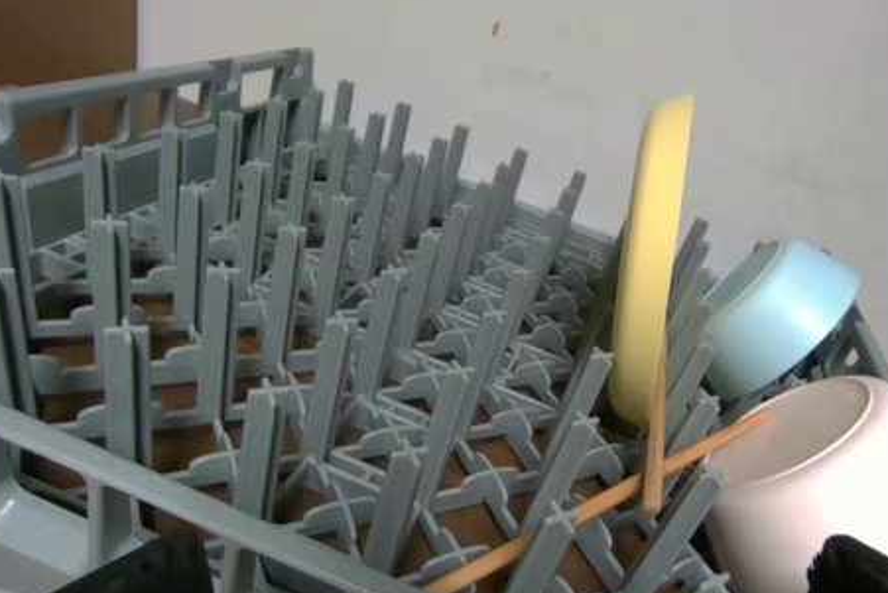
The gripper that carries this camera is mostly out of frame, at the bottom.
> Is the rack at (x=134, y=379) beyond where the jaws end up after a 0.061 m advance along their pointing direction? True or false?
true
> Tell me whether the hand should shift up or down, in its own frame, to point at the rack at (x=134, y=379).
down
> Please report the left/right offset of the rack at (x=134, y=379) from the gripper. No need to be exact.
left by 14 cm
